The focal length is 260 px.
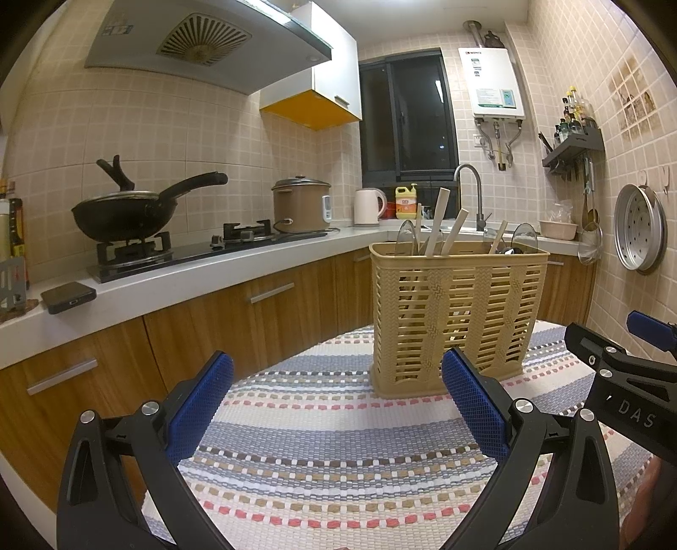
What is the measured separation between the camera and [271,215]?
1497 mm

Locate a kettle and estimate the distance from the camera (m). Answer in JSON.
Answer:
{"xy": [368, 206], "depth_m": 1.907}

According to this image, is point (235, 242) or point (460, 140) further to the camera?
point (460, 140)

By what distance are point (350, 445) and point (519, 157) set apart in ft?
6.334

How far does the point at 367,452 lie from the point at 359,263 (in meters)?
0.835

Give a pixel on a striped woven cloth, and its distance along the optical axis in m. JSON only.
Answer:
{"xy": [339, 444], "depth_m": 0.193}

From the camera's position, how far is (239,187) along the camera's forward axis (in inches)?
49.06

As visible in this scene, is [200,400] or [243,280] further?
[243,280]

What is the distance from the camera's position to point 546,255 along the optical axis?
208 millimetres

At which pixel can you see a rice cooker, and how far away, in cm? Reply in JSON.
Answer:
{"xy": [301, 205], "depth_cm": 121.5}

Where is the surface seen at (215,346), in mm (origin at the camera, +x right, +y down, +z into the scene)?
(-254, 136, 485)

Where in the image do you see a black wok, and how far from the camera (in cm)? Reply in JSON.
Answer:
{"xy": [123, 214], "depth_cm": 41.9}

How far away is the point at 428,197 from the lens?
190.7cm

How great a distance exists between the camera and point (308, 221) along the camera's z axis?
1.250 metres

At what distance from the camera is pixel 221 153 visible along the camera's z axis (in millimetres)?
1090

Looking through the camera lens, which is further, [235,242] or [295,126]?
[295,126]

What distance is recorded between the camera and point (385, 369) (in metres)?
0.242

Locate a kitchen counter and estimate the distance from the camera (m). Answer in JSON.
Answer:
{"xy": [178, 292], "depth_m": 0.386}

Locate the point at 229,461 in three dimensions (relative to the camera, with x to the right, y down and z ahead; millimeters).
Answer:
(-93, 153, 168)

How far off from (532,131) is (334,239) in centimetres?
165.6

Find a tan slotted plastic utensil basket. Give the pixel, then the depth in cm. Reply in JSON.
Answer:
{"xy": [455, 313], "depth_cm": 21.7}

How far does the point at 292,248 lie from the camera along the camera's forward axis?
619 mm

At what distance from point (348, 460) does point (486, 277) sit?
0.197 m
